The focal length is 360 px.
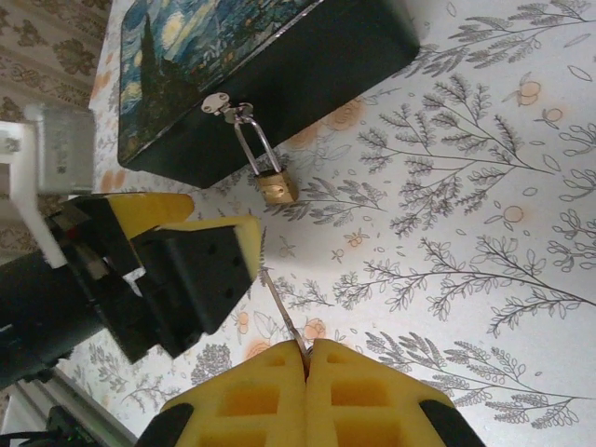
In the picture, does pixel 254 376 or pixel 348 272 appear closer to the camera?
pixel 254 376

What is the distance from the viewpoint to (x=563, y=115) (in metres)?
0.184

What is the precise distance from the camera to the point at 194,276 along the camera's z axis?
17.4 cm

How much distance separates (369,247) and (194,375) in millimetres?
206

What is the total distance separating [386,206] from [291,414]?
0.191m

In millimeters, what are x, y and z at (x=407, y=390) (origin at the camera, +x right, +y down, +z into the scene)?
(20, 31, 67)

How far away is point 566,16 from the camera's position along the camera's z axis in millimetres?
192

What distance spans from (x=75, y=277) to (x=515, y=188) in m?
0.223

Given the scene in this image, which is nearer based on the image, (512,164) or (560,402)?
(560,402)

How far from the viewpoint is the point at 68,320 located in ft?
0.588

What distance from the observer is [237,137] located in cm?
27.2

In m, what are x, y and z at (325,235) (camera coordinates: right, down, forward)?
(0.018, 0.009, 0.264)

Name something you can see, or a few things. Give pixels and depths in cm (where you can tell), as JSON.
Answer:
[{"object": "key", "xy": [282, 306]}, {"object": "padlock", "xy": [277, 189], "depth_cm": 27.8}]

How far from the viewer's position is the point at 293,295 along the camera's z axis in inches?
10.72

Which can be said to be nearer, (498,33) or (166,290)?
(166,290)

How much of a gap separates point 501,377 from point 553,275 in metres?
0.057

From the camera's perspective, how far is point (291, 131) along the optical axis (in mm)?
296

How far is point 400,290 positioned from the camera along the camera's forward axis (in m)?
0.221
